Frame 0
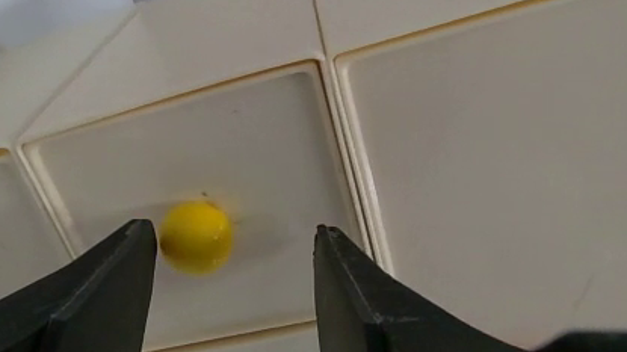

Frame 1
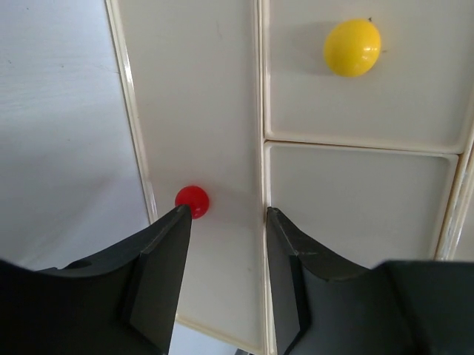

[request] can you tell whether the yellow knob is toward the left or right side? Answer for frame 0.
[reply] Left.
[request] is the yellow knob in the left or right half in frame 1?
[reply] Right.
